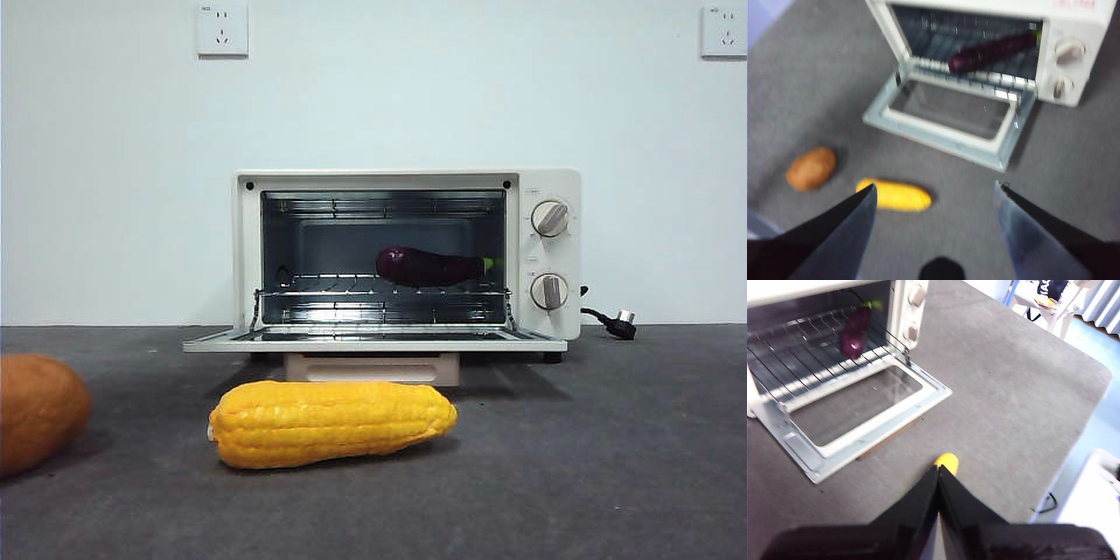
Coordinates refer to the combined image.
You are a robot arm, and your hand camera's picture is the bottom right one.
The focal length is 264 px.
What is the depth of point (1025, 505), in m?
0.440
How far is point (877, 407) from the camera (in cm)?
50.8
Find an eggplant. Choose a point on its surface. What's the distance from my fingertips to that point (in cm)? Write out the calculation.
Where the fingertips would meet: pixel (940, 484), depth ≈ 12.3 cm
Eggplant: pixel (854, 332), depth ≈ 45.7 cm
Forward = object depth − fingertip depth = 45.7 − 12.3 = 33.4 cm
Right of the fingertips ≈ -14.3 cm
Down from the fingertips ≈ -18.1 cm
Straight-line distance = √(forward² + right² + down²) = √(33.4² + (-14.3)² + (-18.1)²) = 40.6 cm
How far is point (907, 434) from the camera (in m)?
0.482
